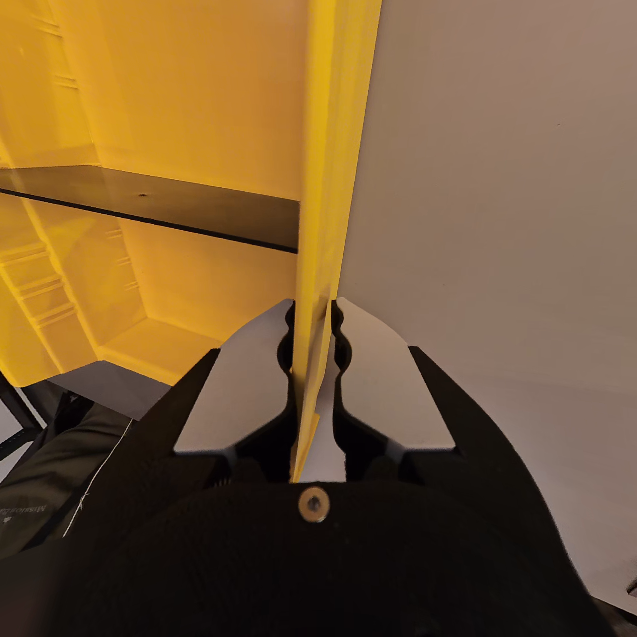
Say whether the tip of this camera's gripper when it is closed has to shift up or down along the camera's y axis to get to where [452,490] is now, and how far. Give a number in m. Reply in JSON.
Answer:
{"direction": "down", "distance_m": 0.043}

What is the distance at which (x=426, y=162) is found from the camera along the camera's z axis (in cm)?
13.0

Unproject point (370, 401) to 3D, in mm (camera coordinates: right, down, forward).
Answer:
(15, 23, 75)

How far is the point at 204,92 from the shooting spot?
144 millimetres

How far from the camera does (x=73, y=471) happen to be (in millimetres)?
414

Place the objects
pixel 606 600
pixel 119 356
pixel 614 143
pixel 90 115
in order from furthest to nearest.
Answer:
pixel 606 600 > pixel 119 356 > pixel 90 115 > pixel 614 143

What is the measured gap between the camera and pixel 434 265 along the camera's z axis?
15.3 cm

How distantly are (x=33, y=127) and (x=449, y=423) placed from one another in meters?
0.255

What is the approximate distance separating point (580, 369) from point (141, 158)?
29.7 centimetres

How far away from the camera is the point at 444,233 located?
14.4cm

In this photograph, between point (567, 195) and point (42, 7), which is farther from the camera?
point (42, 7)

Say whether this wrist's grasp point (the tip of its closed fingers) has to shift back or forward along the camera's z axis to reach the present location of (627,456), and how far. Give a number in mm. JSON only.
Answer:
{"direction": "forward", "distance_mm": 27}

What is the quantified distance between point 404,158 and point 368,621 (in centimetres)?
15.9

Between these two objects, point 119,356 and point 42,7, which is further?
point 119,356

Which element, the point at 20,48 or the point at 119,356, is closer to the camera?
the point at 20,48

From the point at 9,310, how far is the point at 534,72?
0.303 meters

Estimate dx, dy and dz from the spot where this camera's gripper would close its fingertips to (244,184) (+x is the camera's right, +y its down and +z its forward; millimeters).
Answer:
(-43, -73, 15)

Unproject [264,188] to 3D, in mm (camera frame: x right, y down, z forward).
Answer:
(-32, -77, 157)

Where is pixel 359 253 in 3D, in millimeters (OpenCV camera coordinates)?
(25, -40, 164)

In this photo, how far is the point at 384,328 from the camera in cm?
10.5

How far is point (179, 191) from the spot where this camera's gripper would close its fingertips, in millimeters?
102

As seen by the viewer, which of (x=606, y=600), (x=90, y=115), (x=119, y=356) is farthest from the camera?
(x=606, y=600)

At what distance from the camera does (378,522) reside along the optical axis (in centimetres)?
4.8

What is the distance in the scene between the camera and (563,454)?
0.614 ft

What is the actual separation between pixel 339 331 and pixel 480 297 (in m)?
0.100

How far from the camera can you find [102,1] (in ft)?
0.453
